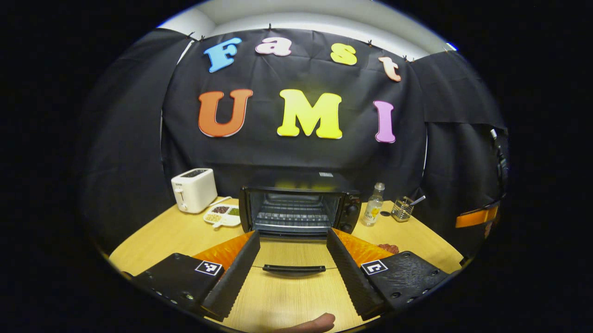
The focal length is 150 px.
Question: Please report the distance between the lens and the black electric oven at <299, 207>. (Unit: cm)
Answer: 55 centimeters

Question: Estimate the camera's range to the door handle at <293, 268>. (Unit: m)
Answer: 0.25 meters

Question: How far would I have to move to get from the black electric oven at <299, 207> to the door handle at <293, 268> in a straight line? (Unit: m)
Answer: 0.31 meters

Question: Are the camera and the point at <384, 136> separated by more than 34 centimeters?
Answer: yes

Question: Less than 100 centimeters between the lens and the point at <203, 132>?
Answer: yes

